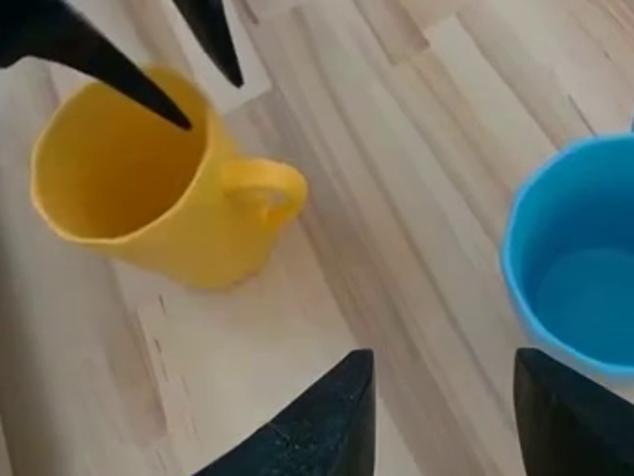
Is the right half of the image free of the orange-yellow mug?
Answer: Yes
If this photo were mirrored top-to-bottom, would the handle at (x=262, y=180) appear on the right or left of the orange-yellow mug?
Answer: Right
